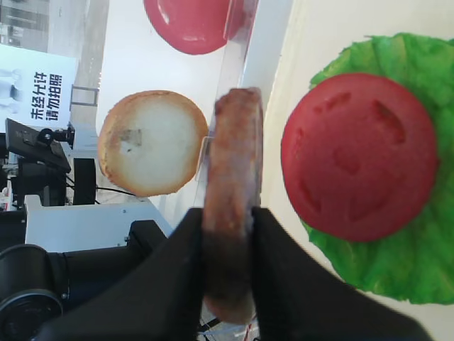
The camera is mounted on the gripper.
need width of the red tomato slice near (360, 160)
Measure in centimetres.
~8.1 centimetres

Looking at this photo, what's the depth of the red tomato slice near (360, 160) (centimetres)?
~16.3 centimetres

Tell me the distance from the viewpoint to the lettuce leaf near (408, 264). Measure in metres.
~0.149 metres

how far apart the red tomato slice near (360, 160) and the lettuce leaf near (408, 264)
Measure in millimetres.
~49 millimetres

